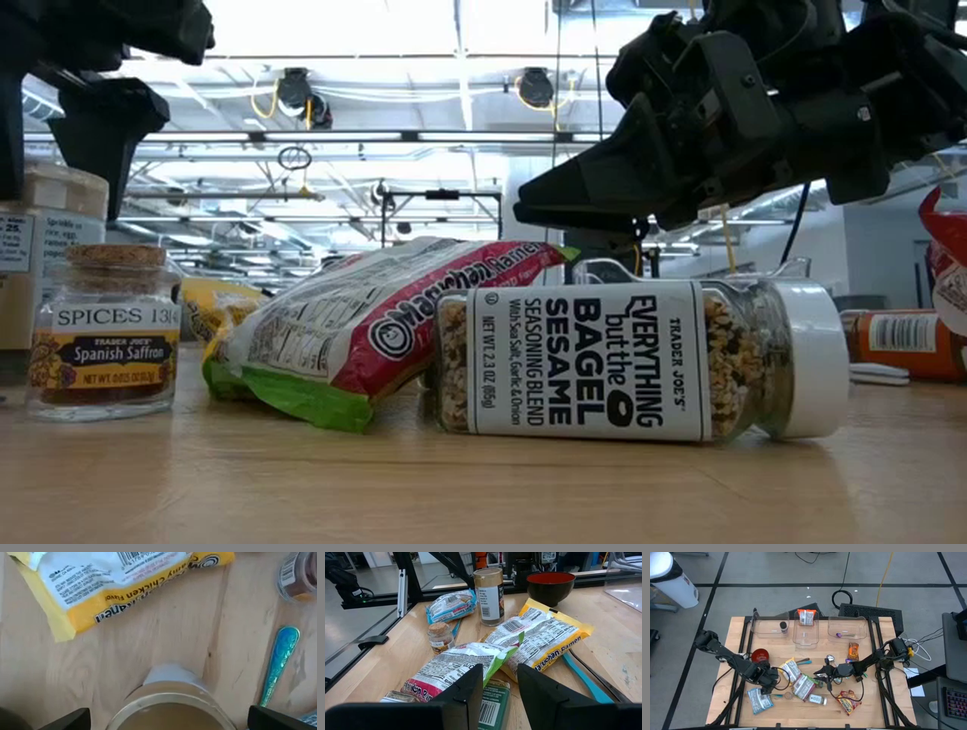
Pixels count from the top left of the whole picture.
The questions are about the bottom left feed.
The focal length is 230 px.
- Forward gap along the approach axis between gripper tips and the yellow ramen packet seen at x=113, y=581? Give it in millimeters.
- 62 mm
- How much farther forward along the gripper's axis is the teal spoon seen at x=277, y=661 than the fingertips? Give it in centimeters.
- 8.1 cm
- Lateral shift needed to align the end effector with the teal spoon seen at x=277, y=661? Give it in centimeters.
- right: 9.6 cm
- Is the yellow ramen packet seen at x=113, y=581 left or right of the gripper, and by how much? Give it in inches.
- left: 1.3 in
